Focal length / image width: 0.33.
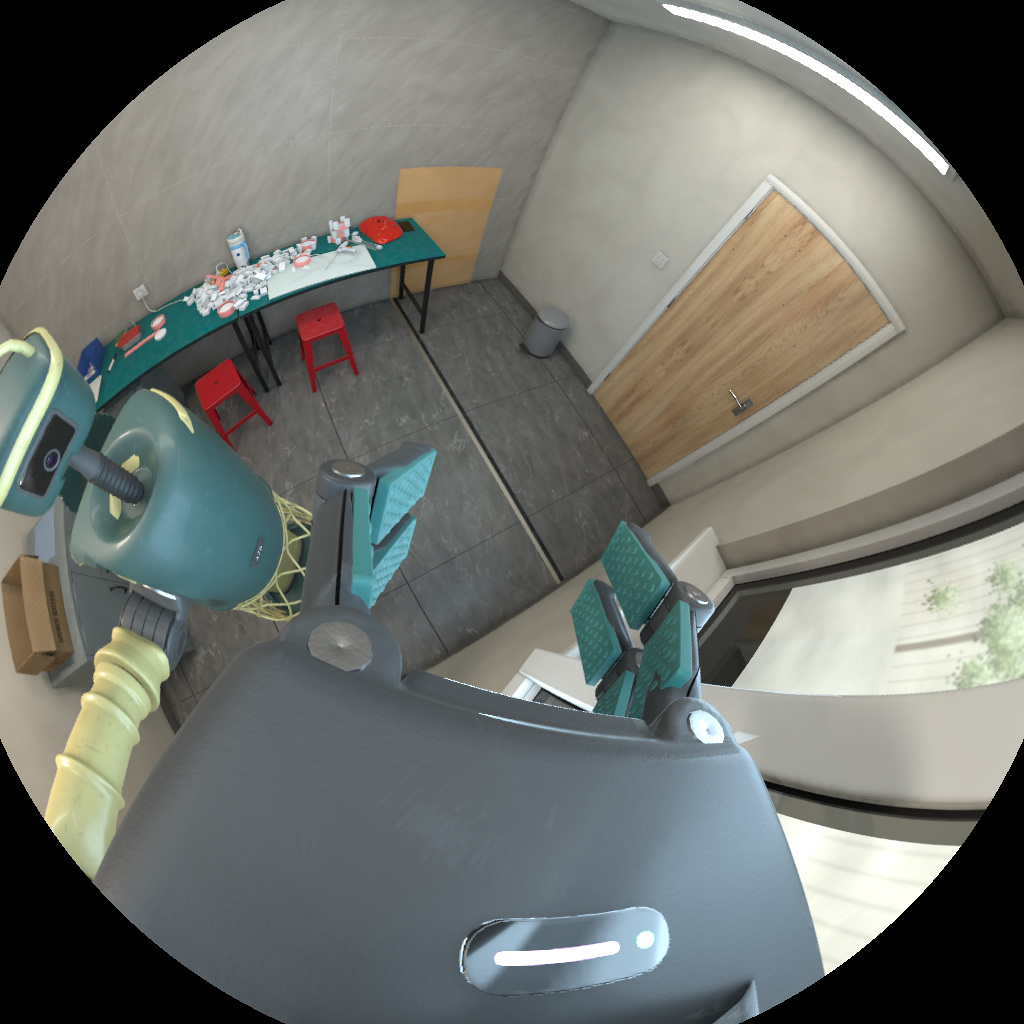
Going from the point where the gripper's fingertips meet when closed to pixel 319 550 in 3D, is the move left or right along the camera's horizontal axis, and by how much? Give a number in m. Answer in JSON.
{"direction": "left", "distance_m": 0.035}

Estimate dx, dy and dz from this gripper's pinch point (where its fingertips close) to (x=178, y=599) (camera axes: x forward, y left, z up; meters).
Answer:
(0.228, 0.562, -0.132)

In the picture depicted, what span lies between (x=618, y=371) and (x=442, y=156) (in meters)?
1.937

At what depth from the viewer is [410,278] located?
7.068 ft

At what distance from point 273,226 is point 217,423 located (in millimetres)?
1218

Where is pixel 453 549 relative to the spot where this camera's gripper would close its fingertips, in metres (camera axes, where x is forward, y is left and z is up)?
(1.739, 0.327, -0.195)

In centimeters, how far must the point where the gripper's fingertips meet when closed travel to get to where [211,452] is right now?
55.4

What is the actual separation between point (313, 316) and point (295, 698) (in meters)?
2.236

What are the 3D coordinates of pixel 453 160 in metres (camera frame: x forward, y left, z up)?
(1.283, 0.372, 2.234)

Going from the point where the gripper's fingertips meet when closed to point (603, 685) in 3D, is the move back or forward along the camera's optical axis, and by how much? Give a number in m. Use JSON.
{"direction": "back", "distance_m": 0.023}

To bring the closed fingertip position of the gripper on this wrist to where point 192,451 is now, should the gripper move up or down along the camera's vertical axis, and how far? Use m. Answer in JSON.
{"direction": "up", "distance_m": 0.105}

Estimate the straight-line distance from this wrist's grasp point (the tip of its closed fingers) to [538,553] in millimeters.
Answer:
1897

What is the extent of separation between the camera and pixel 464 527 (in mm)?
1920

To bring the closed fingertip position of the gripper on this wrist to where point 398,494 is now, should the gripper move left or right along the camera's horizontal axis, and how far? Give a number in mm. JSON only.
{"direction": "left", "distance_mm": 31}

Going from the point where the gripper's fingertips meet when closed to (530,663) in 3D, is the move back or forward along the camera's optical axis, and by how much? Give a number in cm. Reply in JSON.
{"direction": "forward", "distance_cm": 46.6}

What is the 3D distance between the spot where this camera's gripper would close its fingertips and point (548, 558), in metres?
1.916

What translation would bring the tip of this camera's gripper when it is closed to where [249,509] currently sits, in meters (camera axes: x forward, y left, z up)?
(0.365, 0.485, 0.020)

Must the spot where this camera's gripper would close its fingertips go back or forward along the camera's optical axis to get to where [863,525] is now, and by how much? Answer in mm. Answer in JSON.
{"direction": "forward", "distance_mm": 336}

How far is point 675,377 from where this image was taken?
1.796 meters

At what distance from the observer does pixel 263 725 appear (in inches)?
0.80
